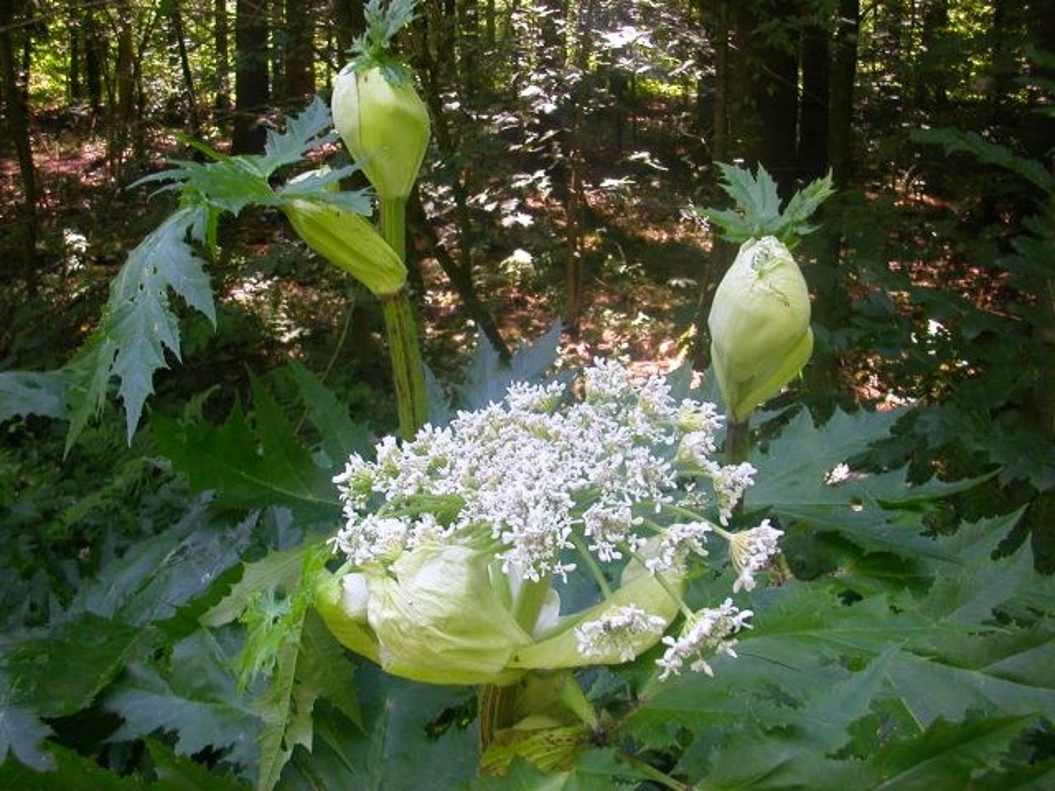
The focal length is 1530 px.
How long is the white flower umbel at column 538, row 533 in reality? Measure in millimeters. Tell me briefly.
It's 266 mm long.
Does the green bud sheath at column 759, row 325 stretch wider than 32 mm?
yes
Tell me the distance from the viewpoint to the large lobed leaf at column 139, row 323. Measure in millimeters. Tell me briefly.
I'd estimate 1103 mm.
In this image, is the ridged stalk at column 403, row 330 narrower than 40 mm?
yes
